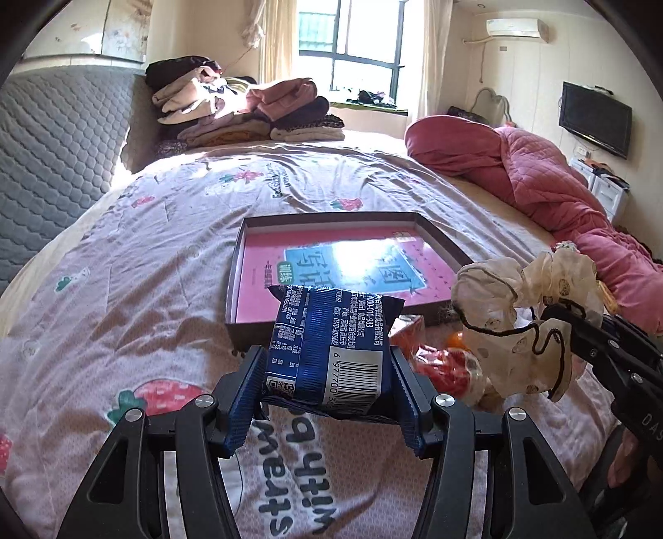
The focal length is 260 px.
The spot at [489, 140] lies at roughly 711mm from the camera.
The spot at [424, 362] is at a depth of 171mm.
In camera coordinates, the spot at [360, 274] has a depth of 321mm.
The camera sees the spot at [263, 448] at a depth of 154mm.
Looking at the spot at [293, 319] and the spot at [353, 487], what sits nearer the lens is the spot at [293, 319].
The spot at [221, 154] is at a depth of 779mm.
